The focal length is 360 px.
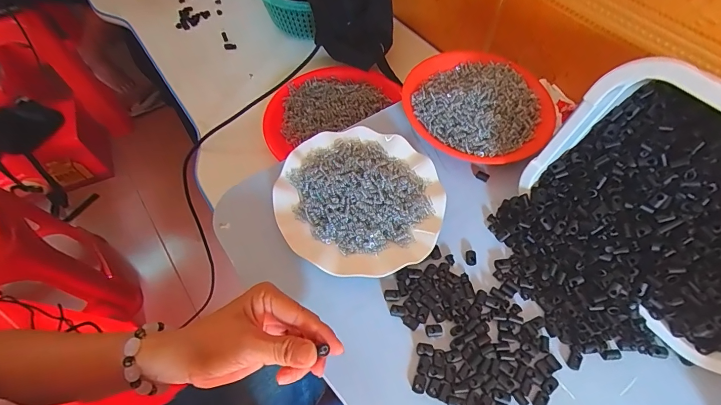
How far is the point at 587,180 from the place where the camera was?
37.0 centimetres

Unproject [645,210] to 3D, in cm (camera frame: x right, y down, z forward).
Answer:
(27.0, 0.7, 34.6)

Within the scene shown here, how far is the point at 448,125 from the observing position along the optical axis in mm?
453

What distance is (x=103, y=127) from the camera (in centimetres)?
123.0

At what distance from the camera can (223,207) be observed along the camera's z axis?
1.332ft

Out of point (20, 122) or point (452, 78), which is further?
point (20, 122)

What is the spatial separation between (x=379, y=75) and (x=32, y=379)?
54.2 cm

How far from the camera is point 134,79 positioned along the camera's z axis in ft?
3.929

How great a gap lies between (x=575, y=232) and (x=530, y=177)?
0.234 ft

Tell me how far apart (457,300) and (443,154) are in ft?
0.586

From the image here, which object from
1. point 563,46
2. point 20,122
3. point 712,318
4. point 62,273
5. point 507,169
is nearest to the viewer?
point 712,318

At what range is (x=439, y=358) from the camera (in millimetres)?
339

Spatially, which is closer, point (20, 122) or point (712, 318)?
point (712, 318)

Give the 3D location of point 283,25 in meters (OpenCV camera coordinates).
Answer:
(-0.136, -0.312, 0.643)

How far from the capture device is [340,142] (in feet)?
1.434

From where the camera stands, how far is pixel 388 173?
412 mm

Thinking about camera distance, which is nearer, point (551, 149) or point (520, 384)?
point (520, 384)

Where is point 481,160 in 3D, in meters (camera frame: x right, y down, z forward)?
(0.145, -0.051, 0.436)

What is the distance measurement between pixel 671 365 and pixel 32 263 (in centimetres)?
103.7

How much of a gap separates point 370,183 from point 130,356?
26.3cm

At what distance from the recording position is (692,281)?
12.75 inches

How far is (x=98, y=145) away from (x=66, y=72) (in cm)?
25.5

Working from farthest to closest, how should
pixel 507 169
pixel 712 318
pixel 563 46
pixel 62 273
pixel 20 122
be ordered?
pixel 20 122 > pixel 62 273 > pixel 563 46 > pixel 507 169 > pixel 712 318
